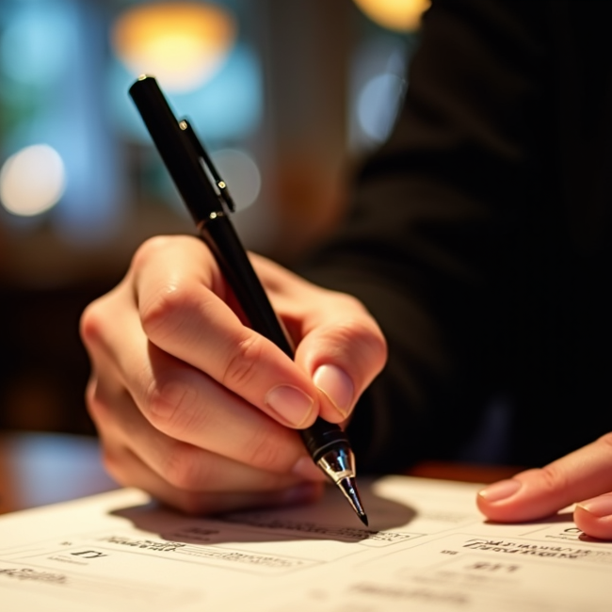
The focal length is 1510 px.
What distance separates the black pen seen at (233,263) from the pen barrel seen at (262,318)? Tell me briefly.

It's about 1.8 cm.

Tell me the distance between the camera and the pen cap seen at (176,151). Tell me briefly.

It's roughly 39.7 cm from the lens.

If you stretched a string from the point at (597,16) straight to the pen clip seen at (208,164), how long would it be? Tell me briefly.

~19.8 cm

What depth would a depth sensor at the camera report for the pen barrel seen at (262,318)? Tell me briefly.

Estimated at 38.7 cm.

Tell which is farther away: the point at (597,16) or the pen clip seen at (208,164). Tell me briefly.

The point at (597,16), it's more distant.

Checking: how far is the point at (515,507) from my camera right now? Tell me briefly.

Around 36.9 cm.

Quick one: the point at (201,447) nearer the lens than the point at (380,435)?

Yes

